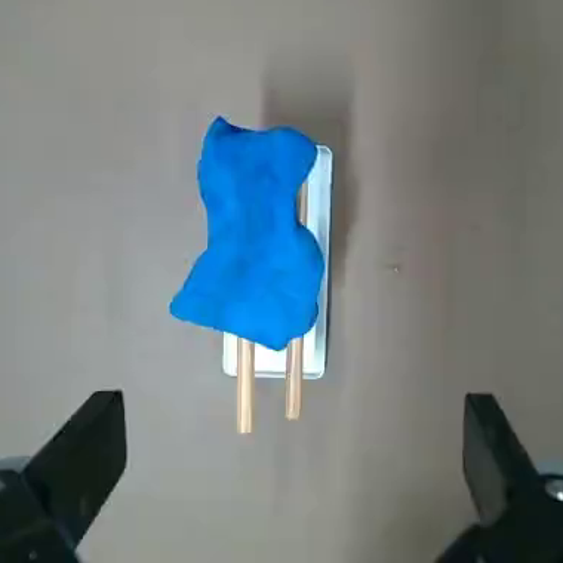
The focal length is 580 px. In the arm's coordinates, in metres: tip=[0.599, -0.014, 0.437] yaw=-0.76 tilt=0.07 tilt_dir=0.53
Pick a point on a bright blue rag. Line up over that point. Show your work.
Bright blue rag: at (252, 288)
Going straight down, the gripper lands at: (317, 258)
Error right in the image ≈ -0.047 m
Error up in the image ≈ -0.019 m
Image right, in the arm's axes = (cos(yaw), sin(yaw)) = (cos(-0.76), sin(-0.76)) = (0.725, -0.689)
Image up, in the arm's axes = (-sin(yaw), cos(yaw)) = (0.689, 0.725)
Move = error right · image right + error up · image up = -0.047 · (0.725, -0.689) + (-0.019) · (0.689, 0.725) = (-0.047, 0.019) m
New position = tip + move = (0.599, -0.014) + (-0.047, 0.019) = (0.552, 0.005) m
Distance to move = √((-0.047)² + 0.019²) = 0.051 m
Lined up to begin with (within 0.02 m)? 0.051 ≥ 0.02, so no
